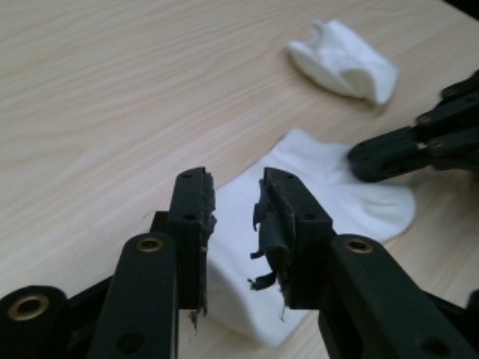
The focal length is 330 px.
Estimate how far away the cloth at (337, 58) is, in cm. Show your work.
Real size ≈ 8.4 cm
Edge pixels: (309, 37), (390, 98)
Size in the image = √((390 − 309)² + (98 − 37)²) = 101 px
Distance = focal length × real size / size in the image = 330 × 8.4 / 101 = 27.4 cm
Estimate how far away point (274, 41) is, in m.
0.299
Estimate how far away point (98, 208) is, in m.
0.175
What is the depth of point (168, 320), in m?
0.049
